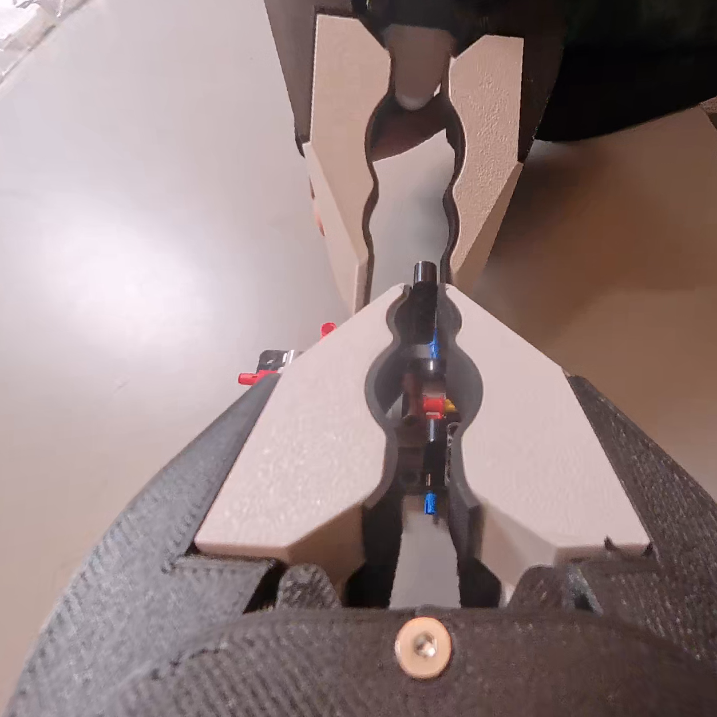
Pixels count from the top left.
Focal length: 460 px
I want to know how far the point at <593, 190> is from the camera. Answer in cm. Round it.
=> 25
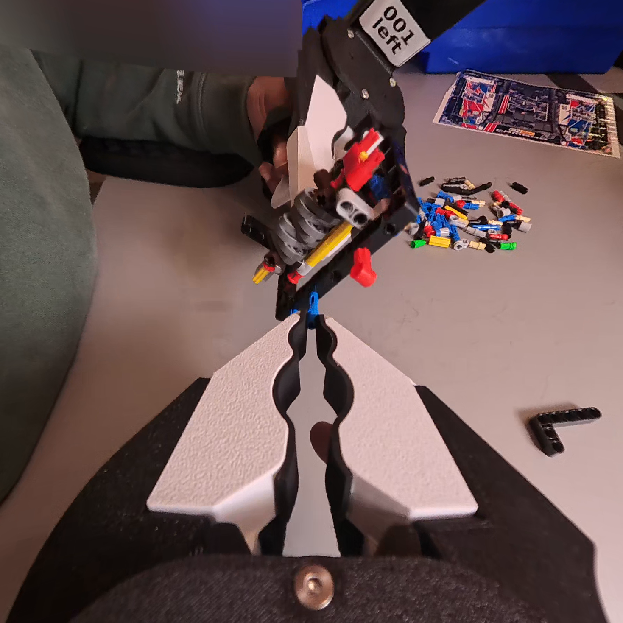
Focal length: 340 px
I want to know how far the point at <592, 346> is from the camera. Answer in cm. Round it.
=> 23
